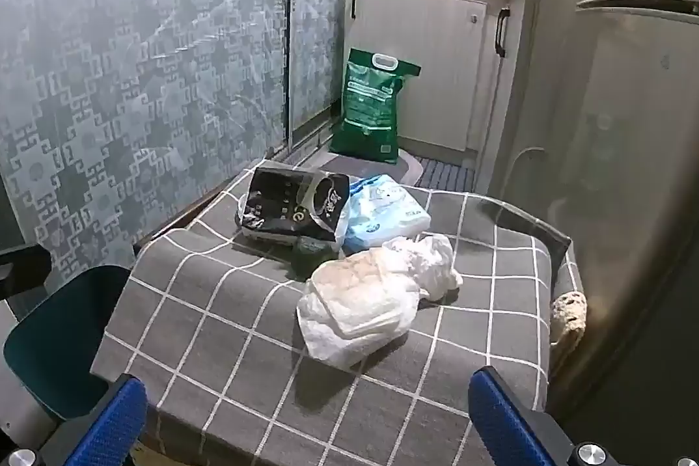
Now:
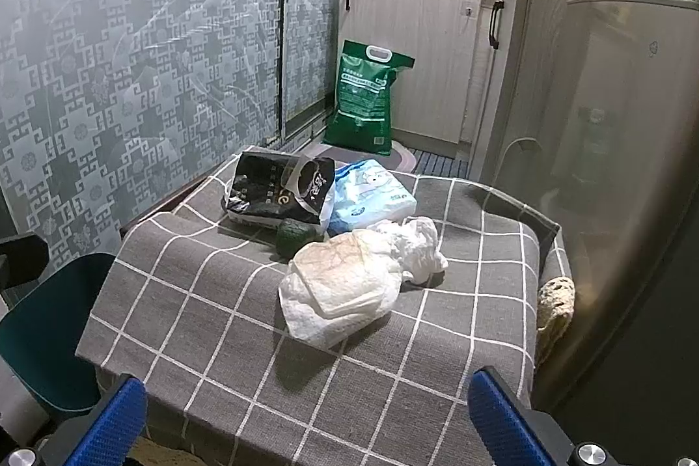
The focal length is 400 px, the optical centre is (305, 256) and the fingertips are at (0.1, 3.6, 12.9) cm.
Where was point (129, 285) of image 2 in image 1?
[144, 302]
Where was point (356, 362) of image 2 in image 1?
[375, 381]
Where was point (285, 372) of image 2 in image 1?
[304, 392]
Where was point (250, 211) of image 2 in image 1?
[264, 228]
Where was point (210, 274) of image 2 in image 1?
[227, 292]
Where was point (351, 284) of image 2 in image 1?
[370, 304]
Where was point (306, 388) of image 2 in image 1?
[326, 407]
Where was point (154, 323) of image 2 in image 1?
[170, 340]
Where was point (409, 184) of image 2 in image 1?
[422, 199]
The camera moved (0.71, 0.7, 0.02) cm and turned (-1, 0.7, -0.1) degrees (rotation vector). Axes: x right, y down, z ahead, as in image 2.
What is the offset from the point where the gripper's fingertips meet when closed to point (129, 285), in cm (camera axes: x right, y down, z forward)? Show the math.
Same point in image 1: (144, 302)
Lens distortion: too large to triangulate
Depth by eye ≈ 24.3 cm
Right of the camera ≈ -11.5 cm
Down from the camera ≈ 1.9 cm
From the fingertips = (right, down, depth) - fingertips = (-11.5, 1.9, 24.3) - (0.1, 3.6, 12.9) = (-11.6, -1.7, 11.4) cm
Is that point where the fingertips would close? no
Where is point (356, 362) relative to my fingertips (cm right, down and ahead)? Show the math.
Same point in image 1: (375, 381)
Lens distortion: too large to triangulate
Depth by eye ≈ 20.1 cm
Right of the camera ≈ 2.7 cm
Down from the camera ≈ 5.5 cm
From the fingertips = (right, down, depth) - fingertips = (2.7, 5.5, 20.1) - (0.1, 3.6, 12.9) = (2.6, 1.9, 7.2) cm
Is that point where the fingertips would close? no
